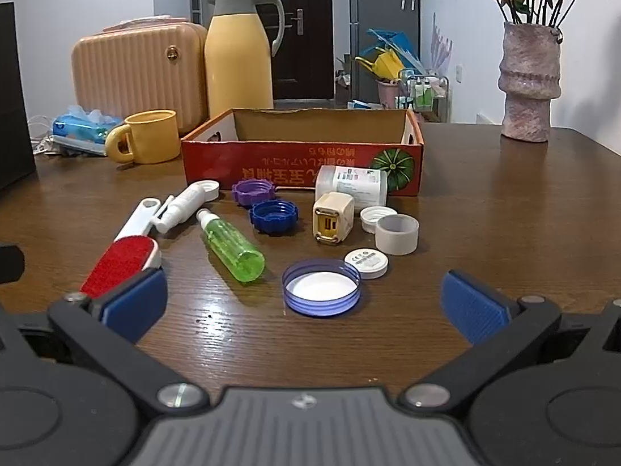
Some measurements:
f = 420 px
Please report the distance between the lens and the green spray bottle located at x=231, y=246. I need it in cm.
38.4 cm, roughly.

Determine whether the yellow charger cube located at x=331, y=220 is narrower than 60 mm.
yes

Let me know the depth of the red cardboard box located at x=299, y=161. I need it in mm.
Maybe 551 mm.

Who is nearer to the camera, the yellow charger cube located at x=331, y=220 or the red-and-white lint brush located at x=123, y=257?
The red-and-white lint brush.

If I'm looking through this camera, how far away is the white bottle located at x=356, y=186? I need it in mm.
The white bottle located at x=356, y=186 sits about 487 mm away.

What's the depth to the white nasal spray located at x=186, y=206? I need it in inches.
The depth is 19.2 in.

